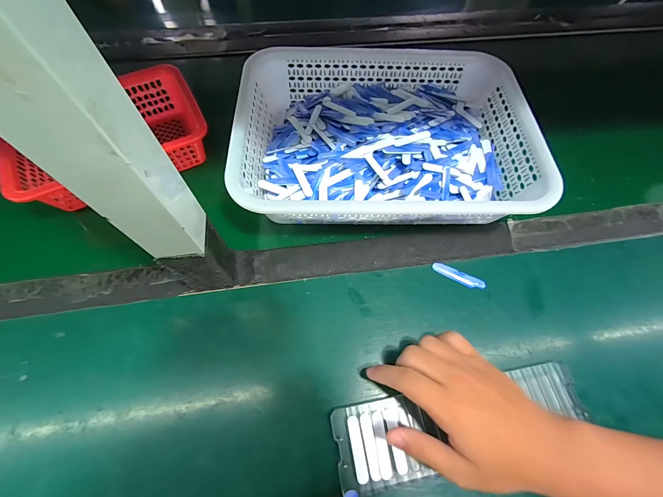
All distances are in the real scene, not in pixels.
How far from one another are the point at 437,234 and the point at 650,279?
10.67 inches

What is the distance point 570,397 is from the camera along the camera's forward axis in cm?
28.6

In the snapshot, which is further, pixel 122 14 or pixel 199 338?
pixel 122 14

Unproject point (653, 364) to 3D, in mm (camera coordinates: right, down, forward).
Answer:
(347, 124, 307)

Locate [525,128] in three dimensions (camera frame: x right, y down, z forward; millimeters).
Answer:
(238, -146, 349)

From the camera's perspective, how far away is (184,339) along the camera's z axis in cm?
30.0

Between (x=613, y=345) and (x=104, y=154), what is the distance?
1.574 feet

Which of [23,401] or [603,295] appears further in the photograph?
[603,295]

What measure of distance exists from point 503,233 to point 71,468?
518 millimetres

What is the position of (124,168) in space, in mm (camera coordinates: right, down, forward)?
(-107, -41, 147)

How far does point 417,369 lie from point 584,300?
0.25m

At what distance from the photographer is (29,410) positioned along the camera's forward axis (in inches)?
10.67

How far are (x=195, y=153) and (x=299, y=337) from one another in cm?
28.0

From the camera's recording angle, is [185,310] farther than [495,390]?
Yes

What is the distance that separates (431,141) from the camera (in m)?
0.37

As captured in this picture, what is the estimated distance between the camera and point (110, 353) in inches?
11.49

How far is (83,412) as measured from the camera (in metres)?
0.27

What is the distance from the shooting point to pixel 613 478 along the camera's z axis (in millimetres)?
202

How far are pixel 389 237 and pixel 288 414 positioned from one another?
226 mm

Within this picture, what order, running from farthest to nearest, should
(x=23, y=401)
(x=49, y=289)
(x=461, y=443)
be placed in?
(x=49, y=289) → (x=23, y=401) → (x=461, y=443)

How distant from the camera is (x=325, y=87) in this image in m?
0.43

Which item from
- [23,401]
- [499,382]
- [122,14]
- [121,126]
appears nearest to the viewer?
[121,126]

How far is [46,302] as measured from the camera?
1.027 ft
